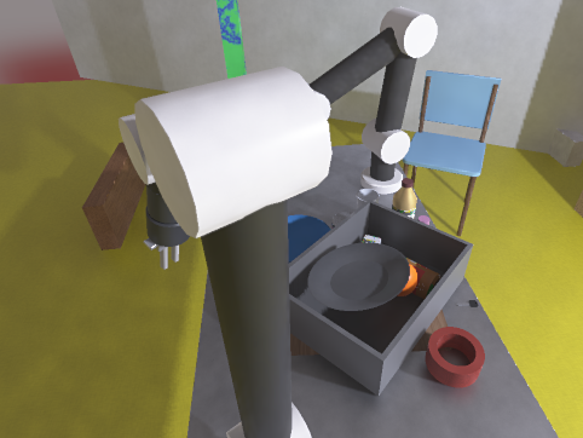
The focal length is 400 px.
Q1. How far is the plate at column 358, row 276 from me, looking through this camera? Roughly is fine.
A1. 89 cm.

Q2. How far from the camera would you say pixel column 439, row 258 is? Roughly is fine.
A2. 100 cm.

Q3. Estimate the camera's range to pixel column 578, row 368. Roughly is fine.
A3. Roughly 166 cm.

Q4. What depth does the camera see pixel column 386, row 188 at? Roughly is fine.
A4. I'd say 130 cm.

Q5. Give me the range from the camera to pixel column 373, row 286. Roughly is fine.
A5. Around 85 cm.

